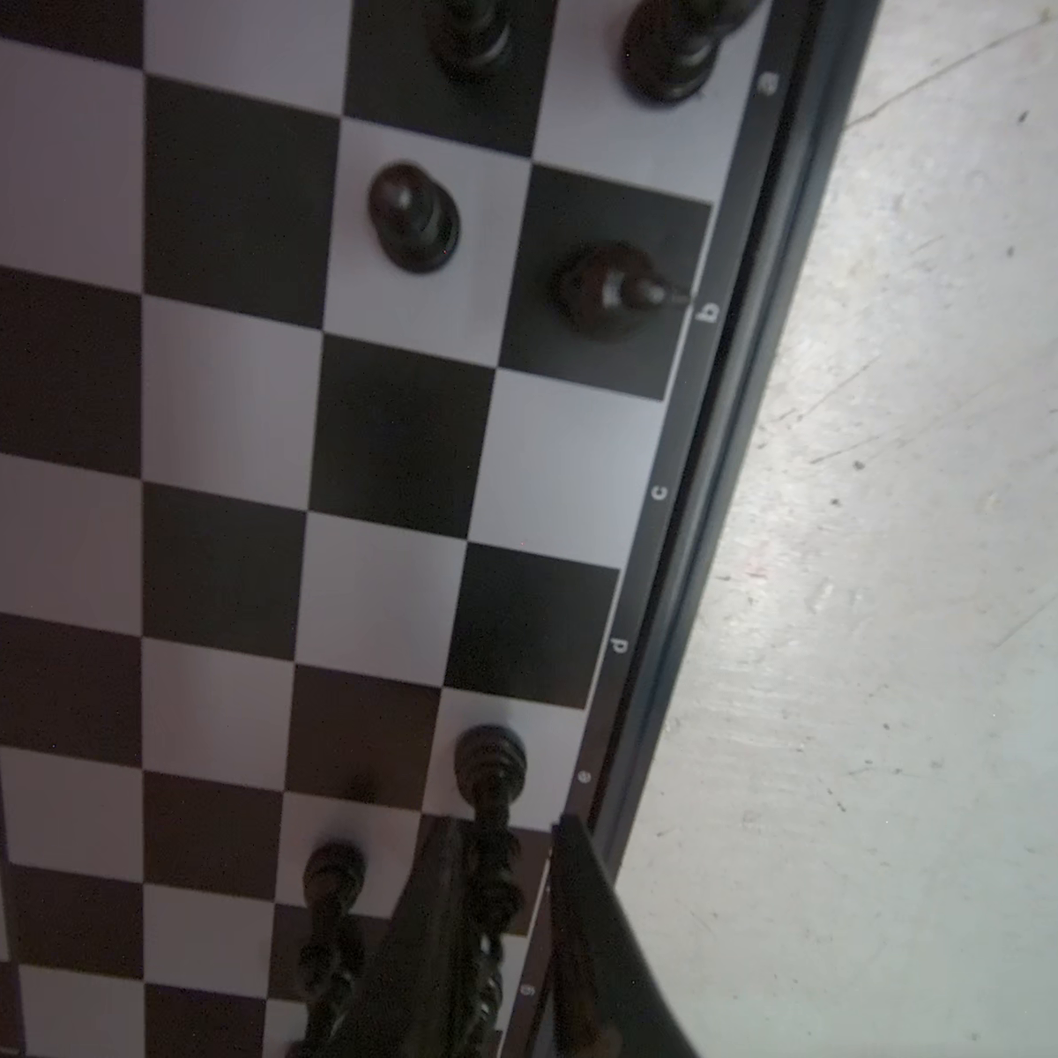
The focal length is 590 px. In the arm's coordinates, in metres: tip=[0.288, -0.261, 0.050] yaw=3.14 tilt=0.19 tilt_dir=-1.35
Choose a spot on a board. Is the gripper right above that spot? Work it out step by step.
Board: pixel (139, 509)
Going straight down, the gripper lands at: (496, 835)
Error right in the image ≈ -0.060 m
Error up in the image ≈ 0.049 m
Image right, in the arm's axes = (cos(yaw), sin(yaw)) = (cos(3.14), sin(3.14)) = (-1.000, 0.002)
Image up, in the arm's axes = (-sin(yaw), cos(yaw)) = (-0.002, -1.000)
Move = error right × image right + error up × image up = -0.060 × (-1.000, 0.002) + 0.049 × (-0.002, -1.000) = (0.060, -0.049) m
Goal = tip + move = (0.288, -0.261) + (0.060, -0.049) = (0.348, -0.310) m
Distance to move = √(0.060² + (-0.049)²) = 0.077 m
Lined up (within 0.02 m)? 0.077 ≥ 0.02, so no
